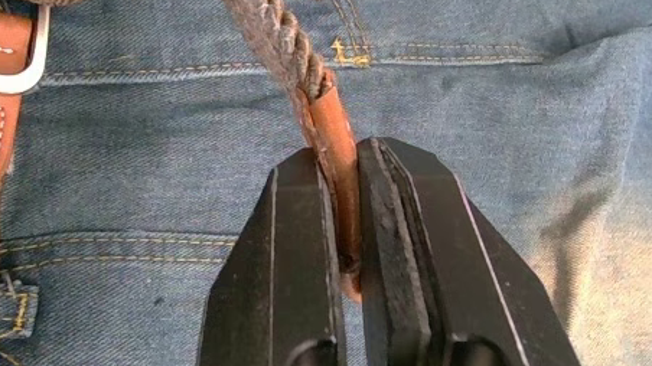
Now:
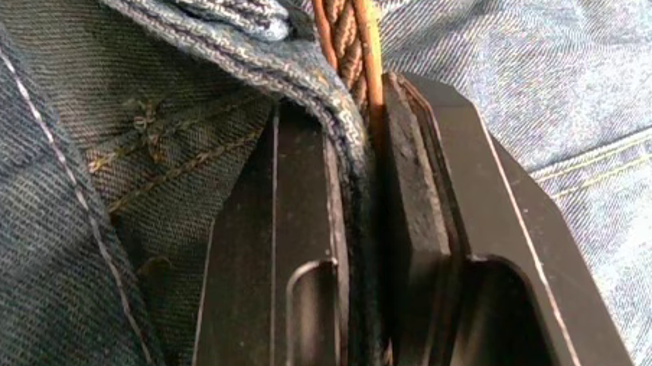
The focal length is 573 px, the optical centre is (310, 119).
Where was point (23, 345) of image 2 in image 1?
out of view
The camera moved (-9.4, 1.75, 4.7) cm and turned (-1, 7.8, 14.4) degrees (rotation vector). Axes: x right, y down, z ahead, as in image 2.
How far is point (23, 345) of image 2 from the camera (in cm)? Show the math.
Match in image 1: out of view, so can't triangulate
Depth by eye: about 8.6 cm
